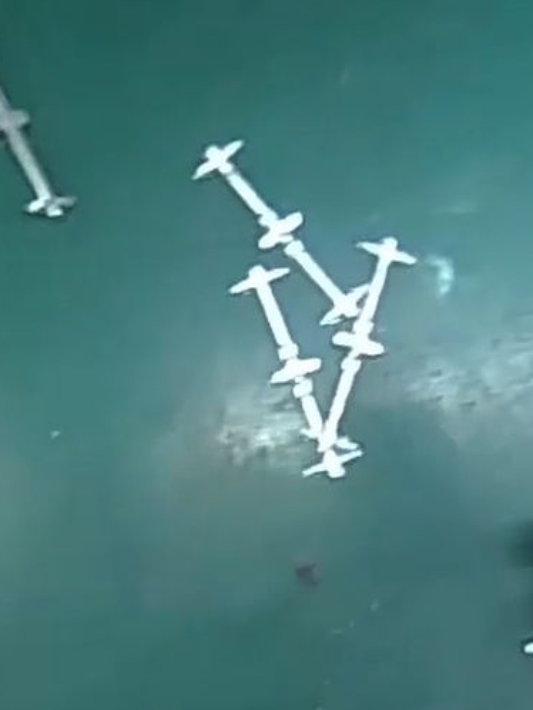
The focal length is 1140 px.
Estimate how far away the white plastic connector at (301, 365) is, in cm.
36.7
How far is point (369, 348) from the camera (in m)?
0.365
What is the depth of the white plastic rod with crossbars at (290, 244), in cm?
37.2
